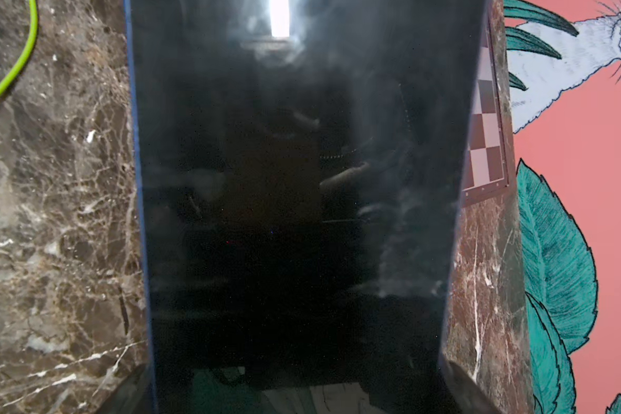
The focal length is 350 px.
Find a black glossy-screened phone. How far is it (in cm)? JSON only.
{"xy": [307, 16], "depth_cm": 6.8}
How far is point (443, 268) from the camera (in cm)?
8.2
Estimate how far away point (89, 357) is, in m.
0.160
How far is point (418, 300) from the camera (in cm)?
8.3
